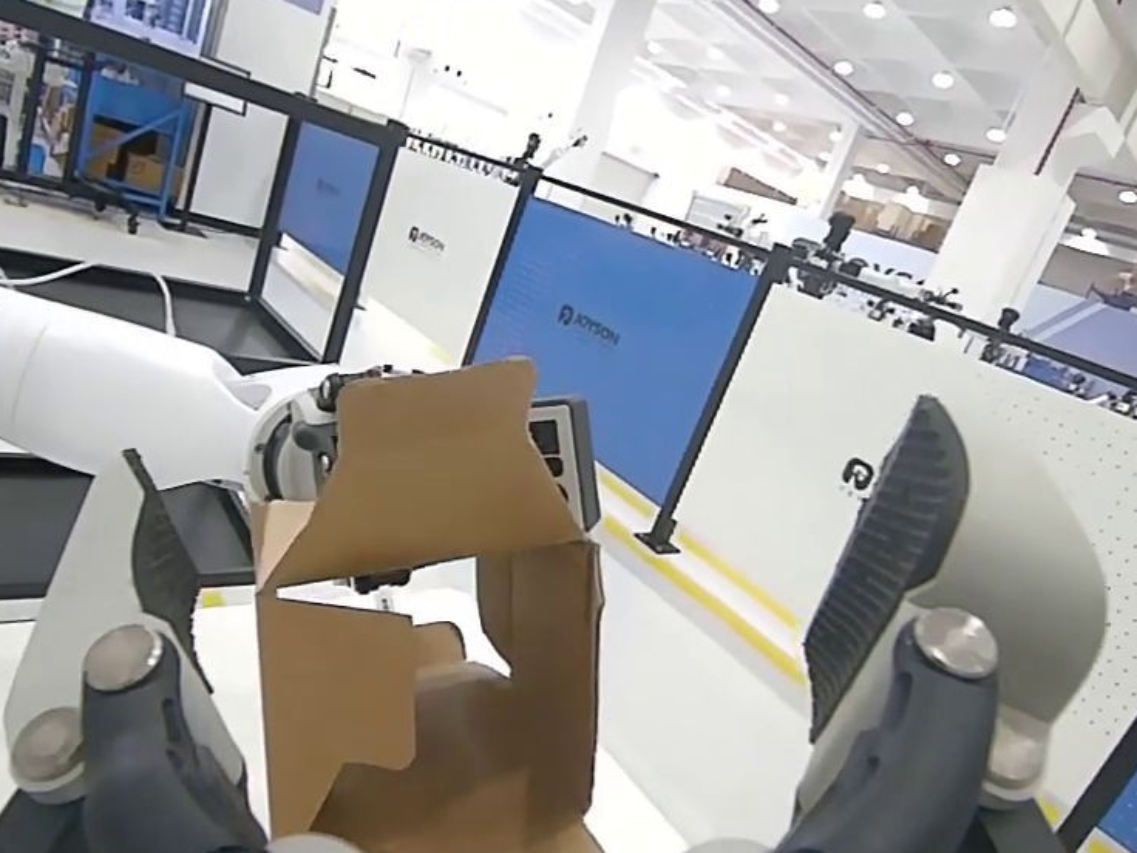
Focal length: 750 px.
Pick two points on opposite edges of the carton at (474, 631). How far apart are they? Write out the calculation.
Real size ~ 8.3 cm
Edges: (260, 646), (599, 623)
Size in pixels = sqrt((599 - 260)**2 + (646 - 623)**2) = 340 px
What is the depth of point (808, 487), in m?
2.153
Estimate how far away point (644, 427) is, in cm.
267.8
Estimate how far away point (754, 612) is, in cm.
225.3
